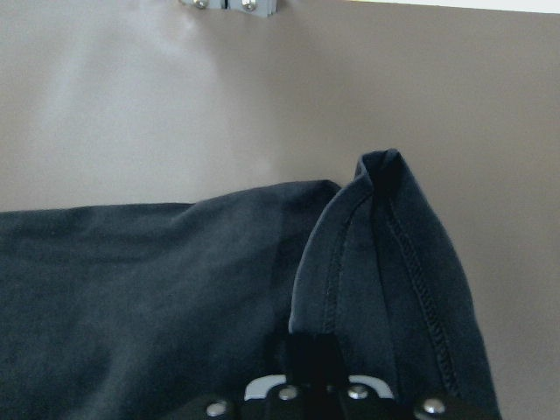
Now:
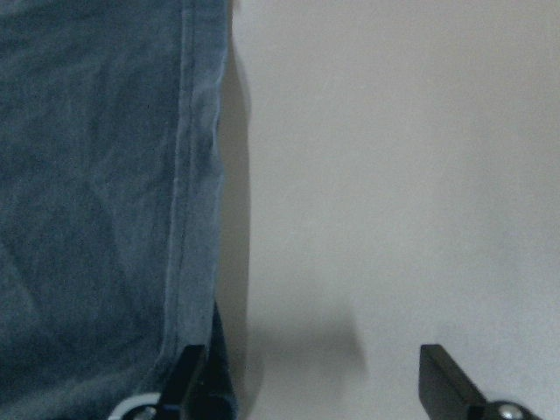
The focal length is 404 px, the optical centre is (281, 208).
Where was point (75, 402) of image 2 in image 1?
out of view
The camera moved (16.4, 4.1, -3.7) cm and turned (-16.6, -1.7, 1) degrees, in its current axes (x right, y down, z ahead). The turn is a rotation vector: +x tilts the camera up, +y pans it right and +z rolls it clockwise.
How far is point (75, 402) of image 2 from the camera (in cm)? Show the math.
Same point in image 1: out of view, so can't triangulate
Depth by eye ~ 15.0 cm
